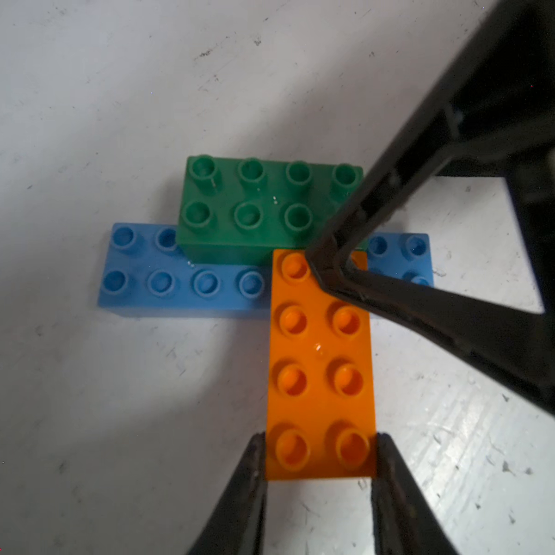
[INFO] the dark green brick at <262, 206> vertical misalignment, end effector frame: 59 millimeters up.
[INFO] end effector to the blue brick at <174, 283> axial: 33 millimeters.
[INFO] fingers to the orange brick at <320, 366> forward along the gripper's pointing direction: 7 millimeters.
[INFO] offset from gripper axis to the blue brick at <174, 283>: 51 millimeters to the left and 35 millimeters up.
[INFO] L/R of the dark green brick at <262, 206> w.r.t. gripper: Left.
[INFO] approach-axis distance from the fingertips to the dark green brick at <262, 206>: 40 millimeters.
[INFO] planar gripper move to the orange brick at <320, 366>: 0 millimeters to the right and 24 millimeters up.
